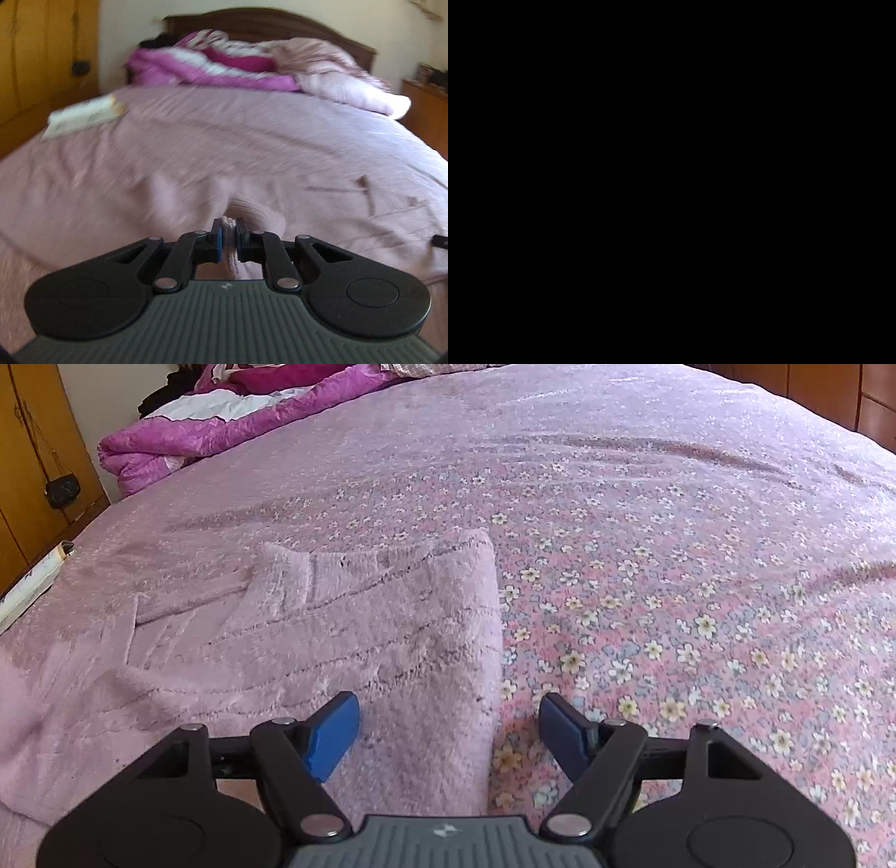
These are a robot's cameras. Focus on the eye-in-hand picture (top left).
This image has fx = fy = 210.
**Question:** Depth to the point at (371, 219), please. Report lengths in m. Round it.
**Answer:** approx. 0.24 m

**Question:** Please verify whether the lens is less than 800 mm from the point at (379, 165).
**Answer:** yes

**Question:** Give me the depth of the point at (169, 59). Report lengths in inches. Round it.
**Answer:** approx. 40 in

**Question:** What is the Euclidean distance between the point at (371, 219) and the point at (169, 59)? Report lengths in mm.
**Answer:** approx. 1154 mm

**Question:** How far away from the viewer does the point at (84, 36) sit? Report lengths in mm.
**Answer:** approx. 1526 mm

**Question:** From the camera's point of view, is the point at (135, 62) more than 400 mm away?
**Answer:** yes

